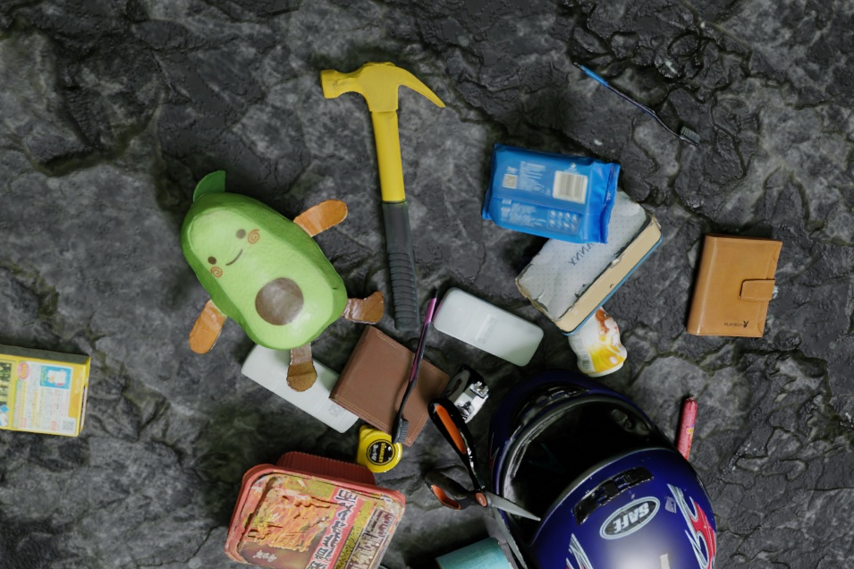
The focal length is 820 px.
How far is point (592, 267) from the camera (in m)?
0.926
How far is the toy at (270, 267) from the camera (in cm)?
88.6
